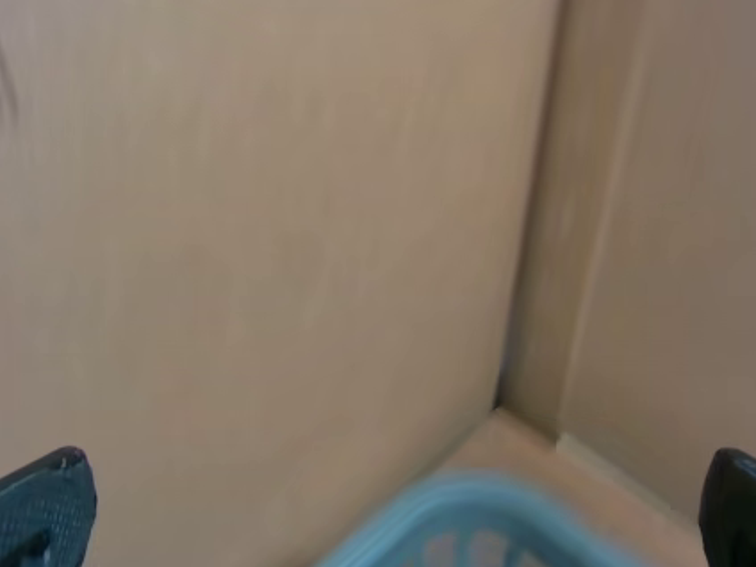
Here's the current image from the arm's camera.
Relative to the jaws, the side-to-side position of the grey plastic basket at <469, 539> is 60 mm to the right.
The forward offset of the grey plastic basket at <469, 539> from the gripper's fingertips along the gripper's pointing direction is 220 mm.
